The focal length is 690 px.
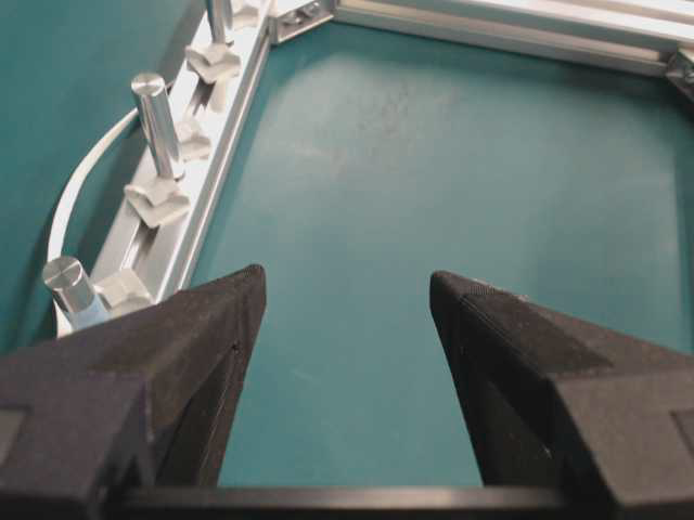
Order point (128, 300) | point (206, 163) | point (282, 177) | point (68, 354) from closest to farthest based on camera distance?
1. point (68, 354)
2. point (128, 300)
3. point (206, 163)
4. point (282, 177)

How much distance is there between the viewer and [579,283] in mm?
307

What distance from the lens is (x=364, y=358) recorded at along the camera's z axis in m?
0.285

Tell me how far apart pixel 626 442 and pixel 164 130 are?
0.222 meters

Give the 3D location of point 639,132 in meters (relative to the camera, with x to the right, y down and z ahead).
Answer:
(0.156, -0.063, 0.353)

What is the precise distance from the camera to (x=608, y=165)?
0.342 meters

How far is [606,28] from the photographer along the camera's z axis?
357 mm

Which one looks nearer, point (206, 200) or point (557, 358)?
point (557, 358)

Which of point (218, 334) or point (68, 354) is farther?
point (218, 334)

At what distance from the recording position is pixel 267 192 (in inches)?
12.74

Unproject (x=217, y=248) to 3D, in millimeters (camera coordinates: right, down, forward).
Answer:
(-52, -3, 307)

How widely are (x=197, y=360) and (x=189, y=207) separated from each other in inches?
7.22

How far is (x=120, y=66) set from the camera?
35.8 cm

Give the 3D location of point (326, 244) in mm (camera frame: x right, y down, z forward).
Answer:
(-4, -5, 311)

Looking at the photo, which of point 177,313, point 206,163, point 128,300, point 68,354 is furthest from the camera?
point 206,163

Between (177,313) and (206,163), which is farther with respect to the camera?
(206,163)

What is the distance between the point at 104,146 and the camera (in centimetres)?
33.0

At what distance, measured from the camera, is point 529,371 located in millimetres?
97

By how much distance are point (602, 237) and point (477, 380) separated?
8.28 inches

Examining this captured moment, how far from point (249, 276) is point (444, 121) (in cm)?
22.7

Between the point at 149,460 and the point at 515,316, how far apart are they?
0.214ft

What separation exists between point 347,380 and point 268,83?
0.165 metres

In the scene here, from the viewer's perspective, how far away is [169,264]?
0.268 metres
